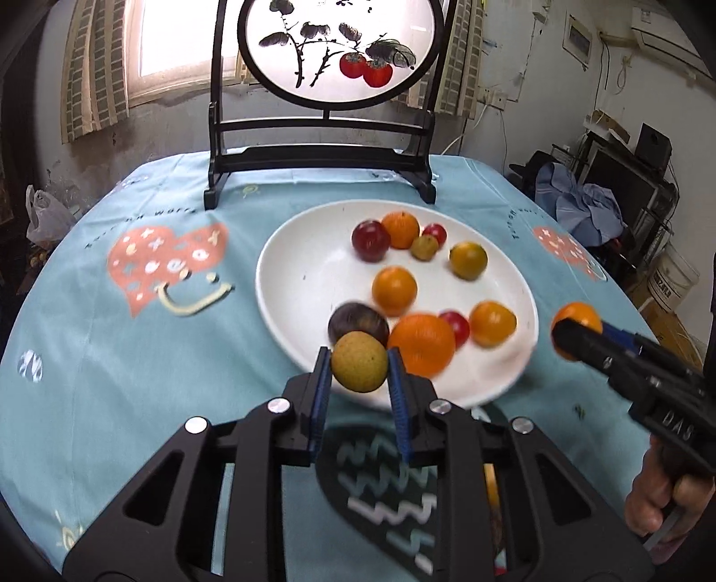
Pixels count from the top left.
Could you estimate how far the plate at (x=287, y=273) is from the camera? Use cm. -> About 24.1cm.
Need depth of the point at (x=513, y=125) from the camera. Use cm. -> About 102.8cm.
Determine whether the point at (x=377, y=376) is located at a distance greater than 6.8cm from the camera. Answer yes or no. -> Yes.
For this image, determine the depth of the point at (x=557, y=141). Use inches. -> About 41.7in.
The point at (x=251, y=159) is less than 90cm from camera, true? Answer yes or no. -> Yes.
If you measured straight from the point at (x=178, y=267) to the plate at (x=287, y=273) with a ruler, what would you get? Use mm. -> About 120mm.
